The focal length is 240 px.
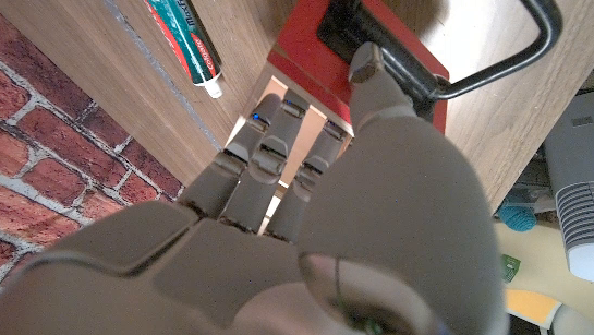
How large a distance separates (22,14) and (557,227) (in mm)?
1747

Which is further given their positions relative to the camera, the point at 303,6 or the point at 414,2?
the point at 414,2

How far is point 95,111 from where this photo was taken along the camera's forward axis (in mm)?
525

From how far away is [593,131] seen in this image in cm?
80.1

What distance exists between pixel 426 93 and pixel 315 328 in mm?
133

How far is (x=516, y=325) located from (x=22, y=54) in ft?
8.295

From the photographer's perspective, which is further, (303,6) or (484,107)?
(484,107)

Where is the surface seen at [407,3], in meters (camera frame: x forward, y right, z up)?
(0.187, 0.085, 0.116)

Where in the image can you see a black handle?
(550, 24)

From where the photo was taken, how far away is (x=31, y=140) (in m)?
0.449

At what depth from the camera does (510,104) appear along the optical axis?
0.211 metres

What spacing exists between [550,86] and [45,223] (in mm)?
743

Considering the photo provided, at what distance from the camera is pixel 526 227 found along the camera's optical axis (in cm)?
102.2

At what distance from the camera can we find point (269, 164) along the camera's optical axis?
0.370 ft

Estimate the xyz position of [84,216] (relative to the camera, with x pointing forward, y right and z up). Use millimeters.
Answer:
(519, -436, -94)

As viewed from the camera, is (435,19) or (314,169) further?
(435,19)

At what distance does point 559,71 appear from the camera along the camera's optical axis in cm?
18.0

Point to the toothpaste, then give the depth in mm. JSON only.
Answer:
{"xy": [179, 26], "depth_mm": 255}

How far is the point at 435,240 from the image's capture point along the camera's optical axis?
0.152 feet
